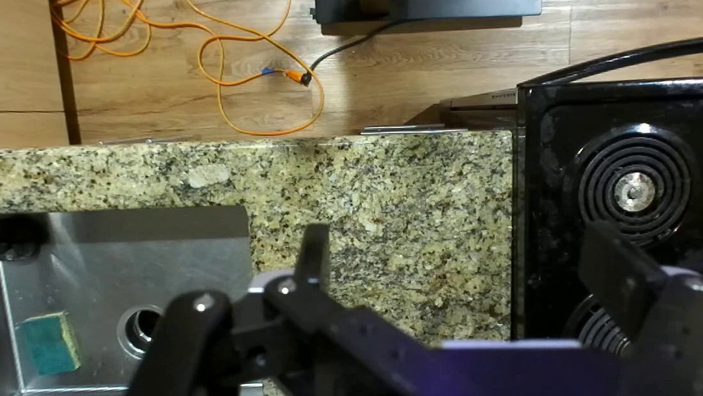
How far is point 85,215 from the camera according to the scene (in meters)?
0.866

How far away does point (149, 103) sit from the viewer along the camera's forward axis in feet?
5.341

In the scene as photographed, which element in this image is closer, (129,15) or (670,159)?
(670,159)

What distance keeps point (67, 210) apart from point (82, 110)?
1092 millimetres

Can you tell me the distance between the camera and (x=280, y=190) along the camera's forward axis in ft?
2.265

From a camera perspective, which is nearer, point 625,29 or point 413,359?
point 413,359

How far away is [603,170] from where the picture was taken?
59.8 cm

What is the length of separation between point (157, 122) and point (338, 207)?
1.176m

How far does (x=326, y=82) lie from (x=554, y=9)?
76.9 centimetres

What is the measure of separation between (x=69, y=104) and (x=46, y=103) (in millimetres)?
202

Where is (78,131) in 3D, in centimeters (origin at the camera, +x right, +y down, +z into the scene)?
(-93.6, -22.9, 165.5)

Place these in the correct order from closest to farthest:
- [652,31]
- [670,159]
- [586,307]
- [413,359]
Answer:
[413,359], [670,159], [586,307], [652,31]

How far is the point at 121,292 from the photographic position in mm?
887

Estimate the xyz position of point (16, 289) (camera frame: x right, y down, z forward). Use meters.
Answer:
(-0.621, 0.170, 0.898)

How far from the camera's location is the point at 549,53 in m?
1.493

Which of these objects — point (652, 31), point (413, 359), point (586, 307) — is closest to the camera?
point (413, 359)

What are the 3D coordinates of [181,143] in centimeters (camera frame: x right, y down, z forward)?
(-25.0, -8.0, 70.2)

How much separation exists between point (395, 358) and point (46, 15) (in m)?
1.768

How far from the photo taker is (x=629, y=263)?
0.425 ft

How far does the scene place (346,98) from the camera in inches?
61.57

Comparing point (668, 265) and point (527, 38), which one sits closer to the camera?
point (668, 265)

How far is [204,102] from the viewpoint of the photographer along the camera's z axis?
5.308 ft

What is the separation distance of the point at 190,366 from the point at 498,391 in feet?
0.184
